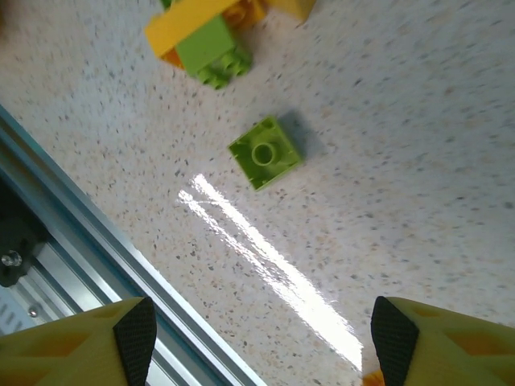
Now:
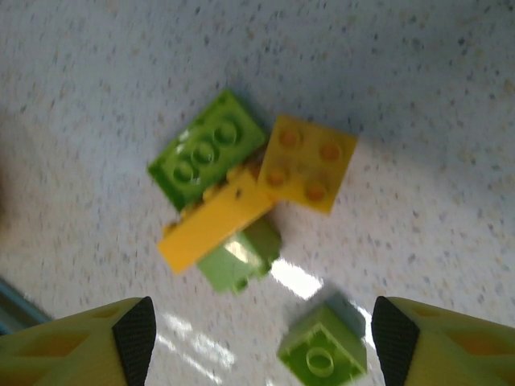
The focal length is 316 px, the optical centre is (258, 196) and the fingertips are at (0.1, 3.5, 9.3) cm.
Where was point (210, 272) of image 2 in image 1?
[186, 54]
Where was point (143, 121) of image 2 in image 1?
out of view
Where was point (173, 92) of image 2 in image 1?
out of view
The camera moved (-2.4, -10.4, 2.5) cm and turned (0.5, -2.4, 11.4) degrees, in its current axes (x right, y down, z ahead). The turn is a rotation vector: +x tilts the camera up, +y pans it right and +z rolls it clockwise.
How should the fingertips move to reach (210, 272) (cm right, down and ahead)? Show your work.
In image 1: (186, 54)
Lens distortion: small
Without the rotation = (186, 54) rotated by (-0.5, 2.4, -11.4) degrees = (174, 74)
Parallax in y = 74 − 272 = -198 px
Pixels from centre = 74 − 196 = -122 px
Depth = (focal length × move down − pixels from centre × move ahead) / parallax = (316 × (-10.4) − (-122) × 2.5) / (-198) = (-3286.4 − (-305)) / (-198) = -2981.4 / (-198) = 15.1 cm
Right of the camera = (x − centre x) × depth / focal length = (210 − 258) × 15.1 / 316 = -2.3 cm
Down from the camera = (y − centre y) × depth / focal length = (272 − 196) × 15.1 / 316 = 3.6 cm
Offset = (right, down, depth) − fingertips = (-2.3, 3.6, 15.1) − (0.1, 3.5, 9.3) = (-2.4, 0.1, 5.8) cm
Between the fingers? no
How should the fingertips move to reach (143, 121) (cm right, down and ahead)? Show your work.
In image 1: out of view, so can't triangulate
Depth ≈ 18.2 cm
Right of the camera = (x − centre x) × depth / focal length = (143 − 258) × 18.2 / 316 = -6.6 cm
Down from the camera = (y − centre y) × depth / focal length = (121 − 196) × 18.2 / 316 = -4.3 cm
Offset = (right, down, depth) − fingertips = (-6.6, -4.3, 18.2) − (0.1, 3.5, 9.3) = (-6.7, -7.8, 8.9) cm
Between the fingers? no
